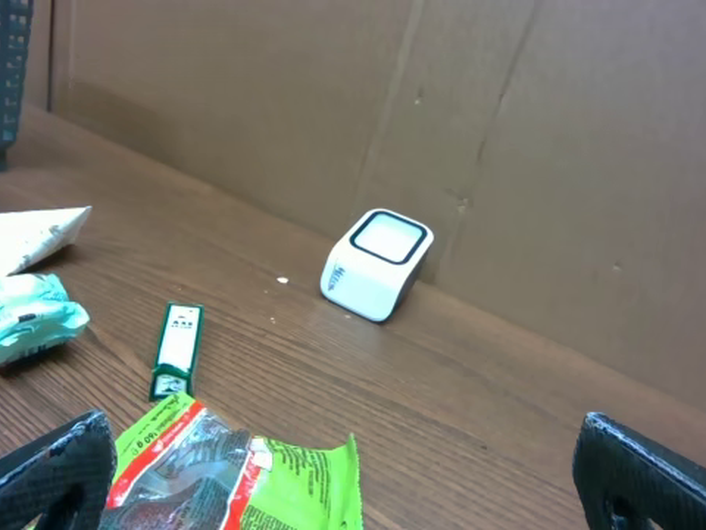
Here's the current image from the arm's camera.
[INFO] gripper advance to level with the small green-bordered cardboard box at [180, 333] (meters): 0.244
[INFO] left/right shift for the small green-bordered cardboard box (meters; count right as positive): -0.128
[INFO] the teal packet at [19, 314] left-right relation to gripper: left
[INFO] the teal packet at [19, 314] along-axis distance ahead of gripper (meters): 0.196
